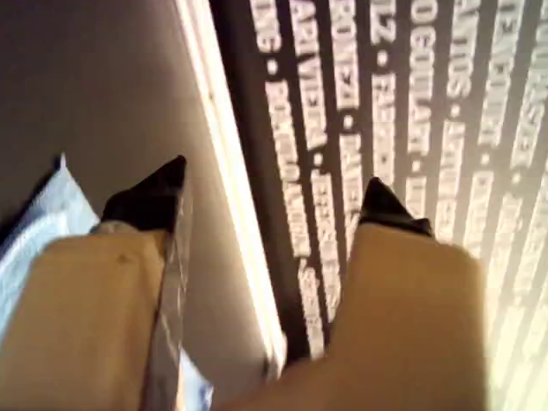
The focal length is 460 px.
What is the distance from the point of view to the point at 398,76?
21.07 inches

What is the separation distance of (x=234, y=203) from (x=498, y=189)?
1.182 feet

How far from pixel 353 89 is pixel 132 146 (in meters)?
0.284

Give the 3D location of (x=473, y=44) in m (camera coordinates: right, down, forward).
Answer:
(0.217, -0.175, 0.504)

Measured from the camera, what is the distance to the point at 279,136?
0.609 m

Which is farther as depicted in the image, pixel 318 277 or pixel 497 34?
pixel 318 277

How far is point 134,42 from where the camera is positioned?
1.283ft

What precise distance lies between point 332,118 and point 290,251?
25.9cm

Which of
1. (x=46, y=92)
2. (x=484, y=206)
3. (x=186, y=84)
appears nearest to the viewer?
(x=46, y=92)

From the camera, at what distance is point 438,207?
2.181ft

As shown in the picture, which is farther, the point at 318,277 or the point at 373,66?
the point at 318,277

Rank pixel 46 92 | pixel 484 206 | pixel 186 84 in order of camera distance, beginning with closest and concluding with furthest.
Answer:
pixel 46 92
pixel 186 84
pixel 484 206

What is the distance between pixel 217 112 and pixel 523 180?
0.414 meters

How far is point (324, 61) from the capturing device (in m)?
0.528

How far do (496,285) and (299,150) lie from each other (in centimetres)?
40.7

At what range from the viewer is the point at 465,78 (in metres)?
0.532

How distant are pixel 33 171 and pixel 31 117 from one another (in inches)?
1.41

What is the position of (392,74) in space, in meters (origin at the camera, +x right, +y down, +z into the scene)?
(0.136, -0.151, 0.534)

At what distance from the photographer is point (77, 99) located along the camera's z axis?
0.330 metres

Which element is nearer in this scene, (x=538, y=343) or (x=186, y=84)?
(x=186, y=84)

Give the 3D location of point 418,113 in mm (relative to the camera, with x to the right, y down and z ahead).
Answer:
(177, -112, 568)

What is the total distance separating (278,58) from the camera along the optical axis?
1.736 ft

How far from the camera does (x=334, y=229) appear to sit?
717 millimetres
